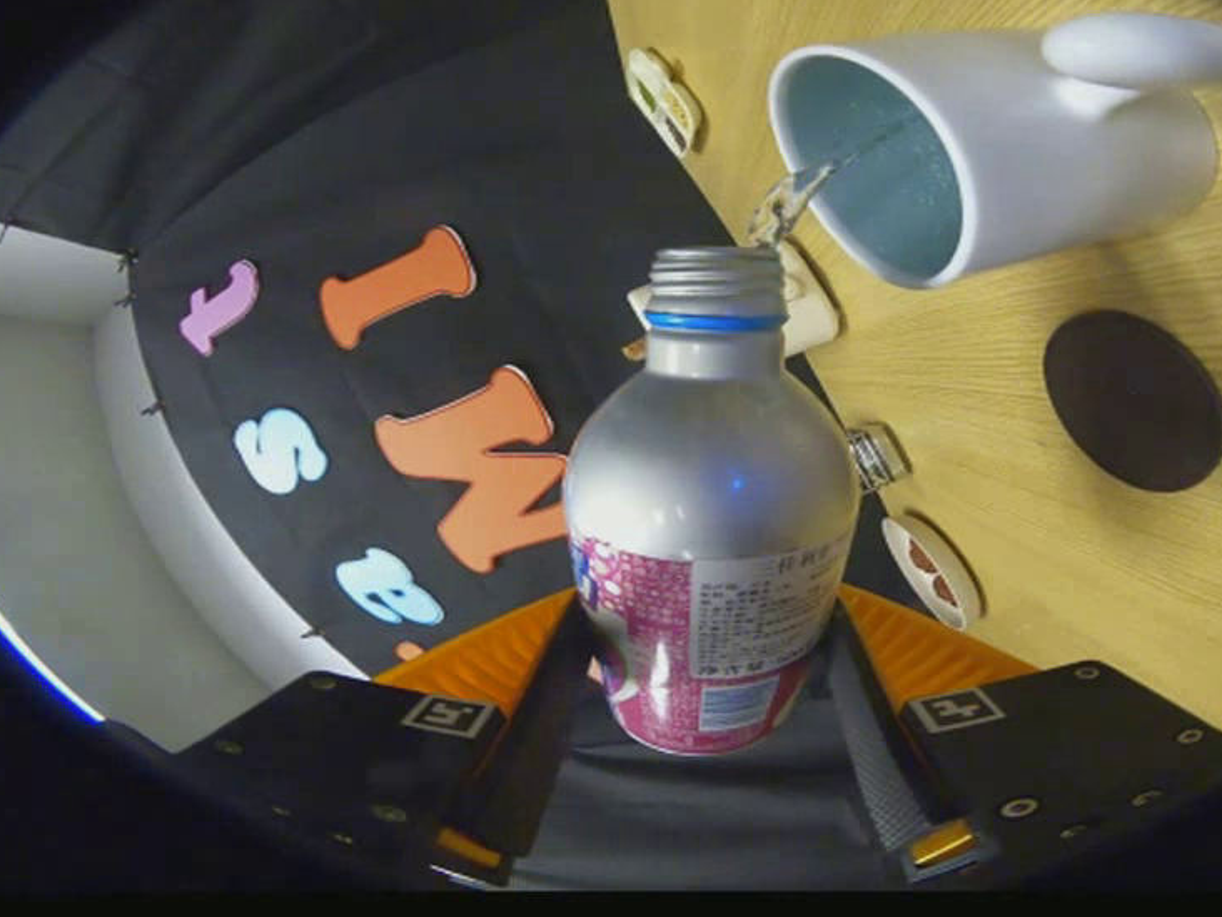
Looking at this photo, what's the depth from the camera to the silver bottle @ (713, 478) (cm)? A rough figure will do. 9 centimeters
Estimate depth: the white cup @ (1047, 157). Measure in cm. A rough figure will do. 7 centimeters
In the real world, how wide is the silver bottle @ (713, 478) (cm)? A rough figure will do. 6 centimeters
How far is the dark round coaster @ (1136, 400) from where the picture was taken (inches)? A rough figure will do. 6 inches
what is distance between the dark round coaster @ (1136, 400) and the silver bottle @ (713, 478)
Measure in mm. 161 millimeters
